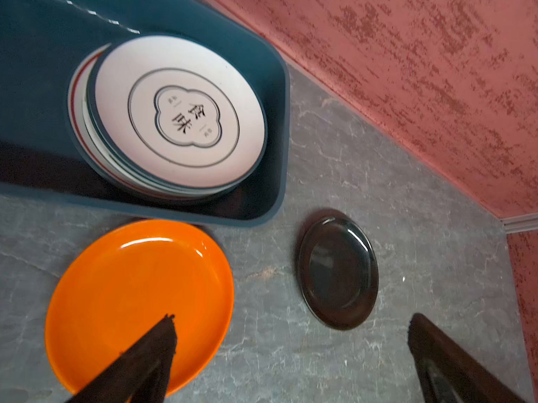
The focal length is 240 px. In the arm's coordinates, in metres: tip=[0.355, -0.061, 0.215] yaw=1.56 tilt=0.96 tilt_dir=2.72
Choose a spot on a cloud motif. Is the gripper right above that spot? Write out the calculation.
Cloud motif: pixel (188, 113)
Where the gripper would land: (197, 310)
Gap right in the picture ≈ -0.043 m
Gap up in the picture ≈ 0.196 m
Picture right, in the arm's axes = (cos(yaw), sin(yaw)) = (cos(1.56), sin(1.56)) = (0.011, 1.000)
Picture up, in the arm's axes = (-sin(yaw), cos(yaw)) = (-1.000, 0.011)
Move = gap right × picture right + gap up × picture up = -0.043 × (0.011, 1.000) + 0.196 × (-1.000, 0.011) = (-0.196, -0.041) m
New position = tip + move = (0.355, -0.061) + (-0.196, -0.041) = (0.159, -0.102) m
Distance to move = √((-0.196)² + (-0.041)²) = 0.200 m
Lined up (within 0.02 m)? 0.200 ≥ 0.02, so no
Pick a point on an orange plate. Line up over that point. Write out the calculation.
Orange plate: pixel (153, 270)
Where the gripper would land: (197, 310)
Gap right in the picture ≈ -0.047 m
Gap up in the picture ≈ 0.035 m
Picture right, in the arm's axes = (cos(yaw), sin(yaw)) = (cos(1.56), sin(1.56)) = (0.011, 1.000)
Picture up, in the arm's axes = (-sin(yaw), cos(yaw)) = (-1.000, 0.011)
Move = gap right × picture right + gap up × picture up = -0.047 × (0.011, 1.000) + 0.035 × (-1.000, 0.011) = (-0.036, -0.047) m
New position = tip + move = (0.355, -0.061) + (-0.036, -0.047) = (0.319, -0.108) m
Distance to move = √((-0.036)² + (-0.047)²) = 0.059 m
Lined up before the move (within 0.02 m)? 0.059 ≥ 0.02, so no
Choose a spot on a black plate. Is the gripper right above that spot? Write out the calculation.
Black plate: pixel (338, 274)
Where the gripper would land: (197, 310)
Gap right in the picture ≈ 0.192 m
Gap up in the picture ≈ 0.039 m
Picture right, in the arm's axes = (cos(yaw), sin(yaw)) = (cos(1.56), sin(1.56)) = (0.011, 1.000)
Picture up, in the arm's axes = (-sin(yaw), cos(yaw)) = (-1.000, 0.011)
Move = gap right × picture right + gap up × picture up = 0.192 × (0.011, 1.000) + 0.039 × (-1.000, 0.011) = (-0.037, 0.192) m
New position = tip + move = (0.355, -0.061) + (-0.037, 0.192) = (0.318, 0.131) m
Distance to move = √((-0.037)² + 0.192²) = 0.196 m
Lined up (within 0.02 m)? 0.196 ≥ 0.02, so no
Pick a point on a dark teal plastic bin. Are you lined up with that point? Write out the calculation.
Dark teal plastic bin: pixel (29, 30)
Where the gripper would land: (197, 310)
Gap right in the picture ≈ -0.201 m
Gap up in the picture ≈ 0.252 m
Picture right, in the arm's axes = (cos(yaw), sin(yaw)) = (cos(1.56), sin(1.56)) = (0.011, 1.000)
Picture up, in the arm's axes = (-sin(yaw), cos(yaw)) = (-1.000, 0.011)
Move = gap right × picture right + gap up × picture up = -0.201 × (0.011, 1.000) + 0.252 × (-1.000, 0.011) = (-0.254, -0.198) m
New position = tip + move = (0.355, -0.061) + (-0.254, -0.198) = (0.101, -0.259) m
Distance to move = √((-0.254)² + (-0.198)²) = 0.322 m
Lined up (within 0.02 m)? 0.322 ≥ 0.02, so no
